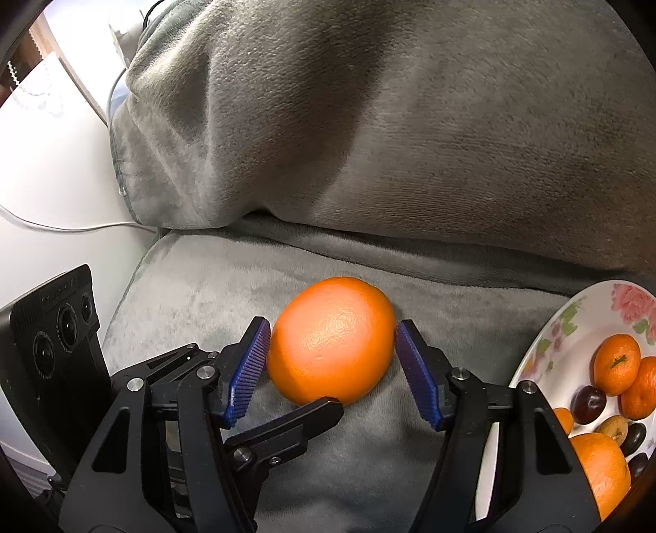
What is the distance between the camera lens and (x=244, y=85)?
0.281ft

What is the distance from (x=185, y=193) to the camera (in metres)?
0.200

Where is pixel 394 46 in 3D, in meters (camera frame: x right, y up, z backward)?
(0.022, 0.073, -0.062)

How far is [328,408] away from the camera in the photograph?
0.093 meters

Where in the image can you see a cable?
(60,229)

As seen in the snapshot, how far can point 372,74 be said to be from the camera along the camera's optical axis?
0.075 m

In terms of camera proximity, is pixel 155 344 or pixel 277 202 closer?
pixel 277 202

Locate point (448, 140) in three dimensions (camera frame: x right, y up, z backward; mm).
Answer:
(42, 42, -76)

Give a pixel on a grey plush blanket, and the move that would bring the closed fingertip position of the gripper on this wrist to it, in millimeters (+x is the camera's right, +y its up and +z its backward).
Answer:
[229, 287], offset (-92, 10, -86)

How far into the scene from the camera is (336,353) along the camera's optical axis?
10.2 centimetres

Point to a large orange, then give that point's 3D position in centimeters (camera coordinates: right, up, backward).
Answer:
(332, 340), at (0.1, -3.5, -10.4)

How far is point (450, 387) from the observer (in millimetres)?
68

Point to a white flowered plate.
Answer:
[545, 348]

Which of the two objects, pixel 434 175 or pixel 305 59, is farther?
pixel 434 175

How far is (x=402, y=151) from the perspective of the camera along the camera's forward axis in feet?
0.306

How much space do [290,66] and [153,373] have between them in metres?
0.178

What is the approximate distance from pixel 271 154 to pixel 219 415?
11.9 cm

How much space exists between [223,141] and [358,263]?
124mm

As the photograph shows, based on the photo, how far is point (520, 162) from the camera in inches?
2.48

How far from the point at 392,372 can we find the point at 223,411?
0.346 feet

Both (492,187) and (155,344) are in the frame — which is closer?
(492,187)
